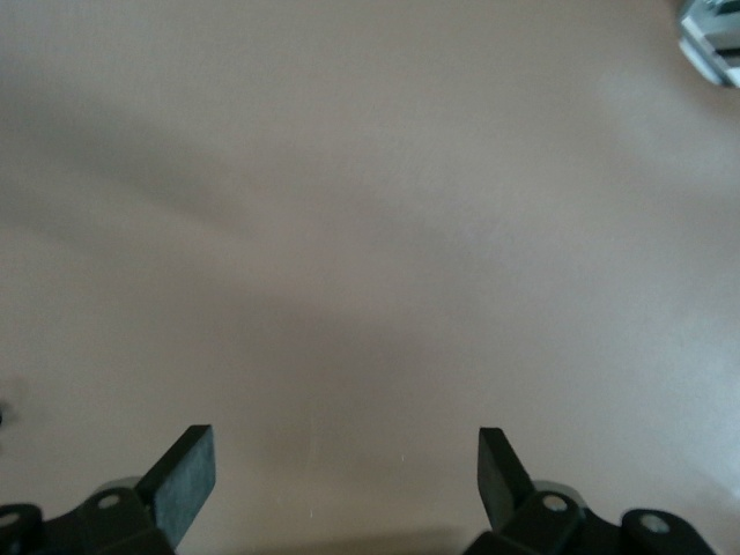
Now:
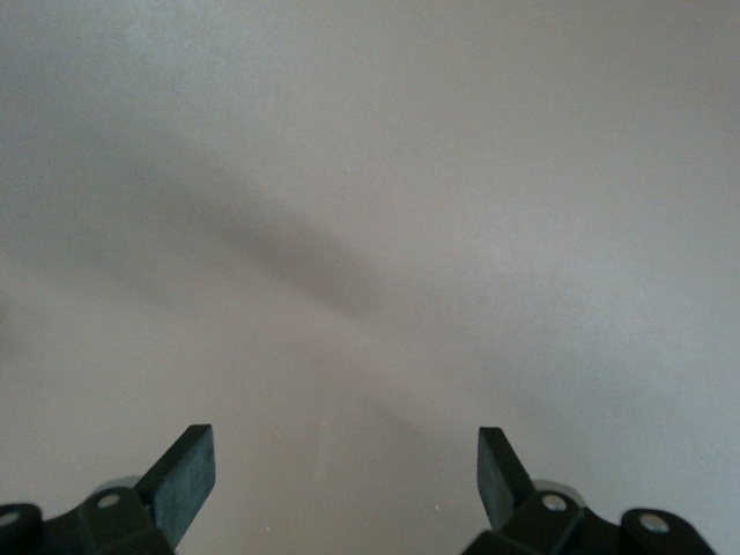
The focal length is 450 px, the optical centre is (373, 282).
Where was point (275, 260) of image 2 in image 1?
[257, 313]
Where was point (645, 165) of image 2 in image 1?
[531, 200]
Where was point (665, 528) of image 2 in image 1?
on the gripper
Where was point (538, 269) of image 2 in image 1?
[460, 285]
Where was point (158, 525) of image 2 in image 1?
on the gripper
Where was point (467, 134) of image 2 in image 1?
[399, 196]
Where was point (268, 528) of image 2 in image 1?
[279, 500]
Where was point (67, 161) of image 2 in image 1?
[59, 264]
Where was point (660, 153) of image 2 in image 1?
[541, 190]
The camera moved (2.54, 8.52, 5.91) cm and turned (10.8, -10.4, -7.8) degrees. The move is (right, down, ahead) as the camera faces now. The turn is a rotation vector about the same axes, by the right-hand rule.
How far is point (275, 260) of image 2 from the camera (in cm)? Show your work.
Match in image 1: (257, 313)
Lens distortion: small
Without the rotation = (257, 313) rotated by (-10.8, 10.4, 7.8) degrees = (330, 387)
Parallax in y = 387 - 260 = 127 px
Pixels from centre = 387 - 282 = 105 px
Depth = (focal length · move down - pixels from centre · move ahead) / parallax = (450 · 8.52 - 105 · 5.91) / 127 = (3834 - 620.55) / 127 = 3213.45 / 127 = 25.3 cm
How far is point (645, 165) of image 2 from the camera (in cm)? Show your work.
Match in image 1: (531, 200)
Lens distortion: small
Without the rotation = (531, 200) rotated by (-10.8, 10.4, 7.8) degrees = (632, 312)
Parallax in y = 312 - 165 = 147 px
Pixels from centre = 312 - 282 = 30 px
Depth = (focal length · move down - pixels from centre · move ahead) / parallax = (450 · 8.52 - 30 · 5.91) / 147 = (3834 - 177.3) / 147 = 3656.7 / 147 = 24.9 cm
